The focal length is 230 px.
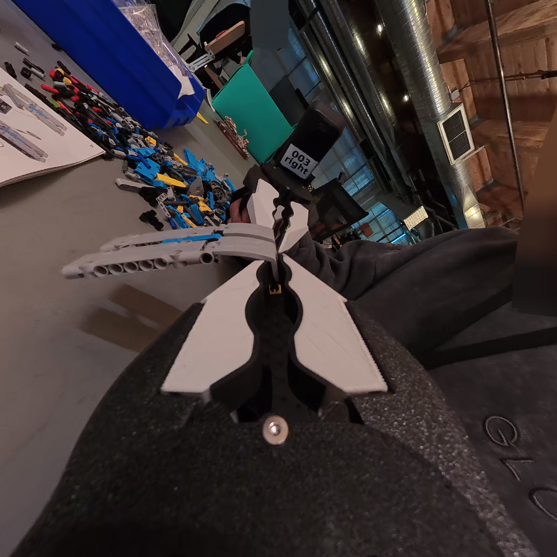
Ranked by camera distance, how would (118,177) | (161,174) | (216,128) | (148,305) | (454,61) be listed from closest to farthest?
1. (148,305)
2. (118,177)
3. (161,174)
4. (216,128)
5. (454,61)

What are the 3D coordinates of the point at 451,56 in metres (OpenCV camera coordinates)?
(2.202, -2.826, 2.974)

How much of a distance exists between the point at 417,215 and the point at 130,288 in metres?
3.994

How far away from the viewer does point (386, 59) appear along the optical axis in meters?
4.015

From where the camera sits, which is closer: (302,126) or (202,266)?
(302,126)

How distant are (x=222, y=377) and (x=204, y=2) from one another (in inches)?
296.28

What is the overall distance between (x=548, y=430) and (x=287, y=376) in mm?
223

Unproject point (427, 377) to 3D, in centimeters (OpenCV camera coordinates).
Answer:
(4.3, 2.8, 6.7)

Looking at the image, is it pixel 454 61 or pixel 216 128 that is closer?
pixel 216 128

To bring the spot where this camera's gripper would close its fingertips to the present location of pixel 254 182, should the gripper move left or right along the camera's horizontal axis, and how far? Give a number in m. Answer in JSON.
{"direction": "left", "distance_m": 0.024}

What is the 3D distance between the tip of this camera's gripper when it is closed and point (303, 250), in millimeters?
268

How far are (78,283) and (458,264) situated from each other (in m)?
0.438

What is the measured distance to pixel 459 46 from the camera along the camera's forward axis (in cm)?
282.7

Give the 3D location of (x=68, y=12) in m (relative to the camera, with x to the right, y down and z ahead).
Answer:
(-0.287, -0.364, 0.320)

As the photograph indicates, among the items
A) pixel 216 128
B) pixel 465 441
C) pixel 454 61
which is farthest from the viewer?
pixel 454 61

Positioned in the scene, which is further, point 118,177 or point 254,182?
point 118,177

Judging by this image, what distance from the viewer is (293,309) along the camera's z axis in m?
0.101

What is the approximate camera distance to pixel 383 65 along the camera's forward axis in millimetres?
4105

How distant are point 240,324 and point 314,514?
54 millimetres

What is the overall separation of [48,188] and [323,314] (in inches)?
9.95

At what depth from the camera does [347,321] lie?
86 mm

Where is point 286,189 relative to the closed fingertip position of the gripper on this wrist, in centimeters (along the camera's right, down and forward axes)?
(0.9, -8.6, 11.2)

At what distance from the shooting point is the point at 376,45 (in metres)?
3.940

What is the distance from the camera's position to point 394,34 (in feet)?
9.465

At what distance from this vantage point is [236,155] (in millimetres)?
985

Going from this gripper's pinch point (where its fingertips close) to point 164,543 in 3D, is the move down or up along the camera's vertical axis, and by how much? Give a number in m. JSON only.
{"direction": "down", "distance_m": 0.057}

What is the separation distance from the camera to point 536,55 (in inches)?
97.24
